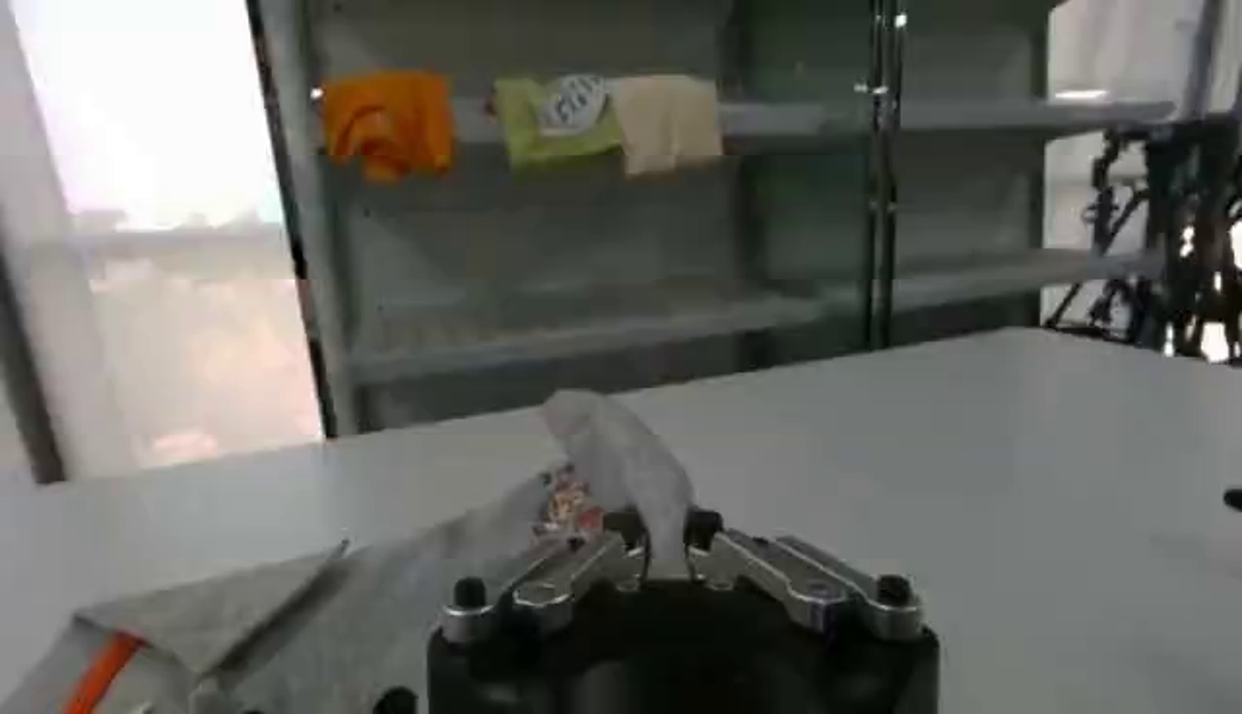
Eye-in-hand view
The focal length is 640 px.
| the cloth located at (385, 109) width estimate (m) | 0.178 |
